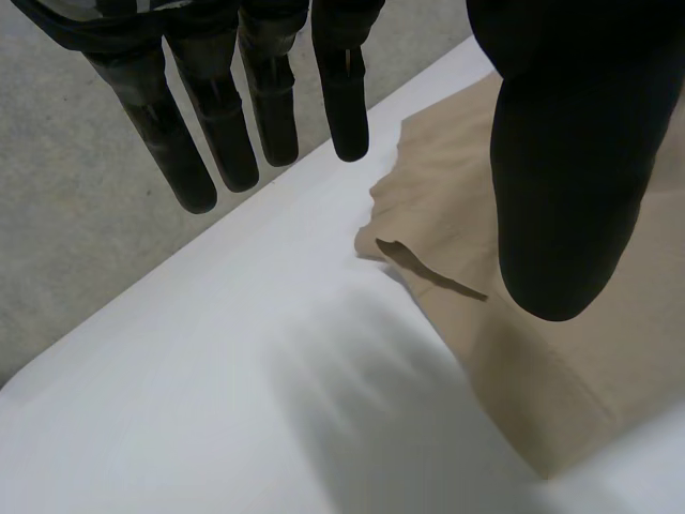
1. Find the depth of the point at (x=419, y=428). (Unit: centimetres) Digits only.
21.2
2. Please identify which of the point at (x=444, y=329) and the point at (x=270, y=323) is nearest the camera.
point at (x=444, y=329)
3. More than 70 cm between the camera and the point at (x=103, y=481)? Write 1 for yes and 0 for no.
0
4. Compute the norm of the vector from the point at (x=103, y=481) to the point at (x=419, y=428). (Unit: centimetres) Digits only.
24.8
